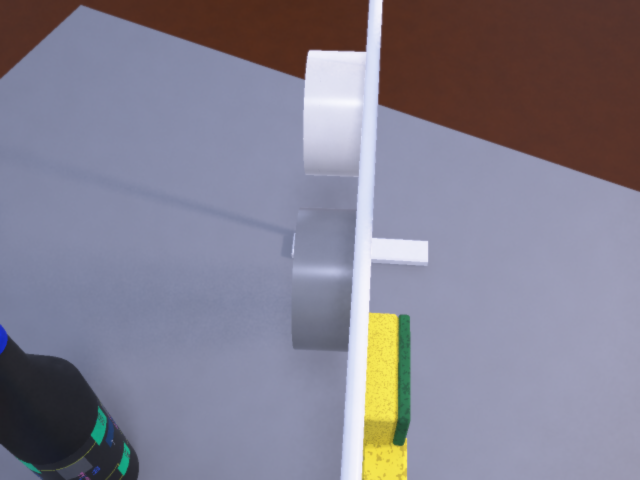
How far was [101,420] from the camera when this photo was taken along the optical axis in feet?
1.898

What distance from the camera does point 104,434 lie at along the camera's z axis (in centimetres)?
58.7

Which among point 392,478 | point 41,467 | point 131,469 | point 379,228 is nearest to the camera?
point 392,478

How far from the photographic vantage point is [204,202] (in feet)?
2.903

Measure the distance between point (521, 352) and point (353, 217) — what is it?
1.121 ft

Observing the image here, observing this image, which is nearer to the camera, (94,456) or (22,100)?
(94,456)

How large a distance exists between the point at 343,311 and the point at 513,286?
37.8 cm

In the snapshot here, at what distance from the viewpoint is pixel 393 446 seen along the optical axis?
0.364 m

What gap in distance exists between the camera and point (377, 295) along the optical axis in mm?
804

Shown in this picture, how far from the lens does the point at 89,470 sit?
58.9 centimetres

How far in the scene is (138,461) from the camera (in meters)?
0.698

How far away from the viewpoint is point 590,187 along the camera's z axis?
2.924ft

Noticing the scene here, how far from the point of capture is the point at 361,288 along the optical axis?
1.185ft

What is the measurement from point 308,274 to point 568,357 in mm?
398

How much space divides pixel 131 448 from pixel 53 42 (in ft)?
2.201

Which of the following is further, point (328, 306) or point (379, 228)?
point (379, 228)

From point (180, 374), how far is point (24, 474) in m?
0.177

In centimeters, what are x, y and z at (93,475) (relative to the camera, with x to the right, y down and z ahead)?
(-19.4, 20.1, 60.0)

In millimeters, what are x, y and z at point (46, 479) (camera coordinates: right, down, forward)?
(-228, 199, 584)

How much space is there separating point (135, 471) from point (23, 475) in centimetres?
11.4

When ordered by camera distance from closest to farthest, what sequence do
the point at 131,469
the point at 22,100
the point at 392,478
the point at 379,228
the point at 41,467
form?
the point at 392,478, the point at 41,467, the point at 131,469, the point at 379,228, the point at 22,100

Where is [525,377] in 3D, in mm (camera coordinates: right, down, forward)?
(218, 146, 745)

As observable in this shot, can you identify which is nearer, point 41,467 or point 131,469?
point 41,467
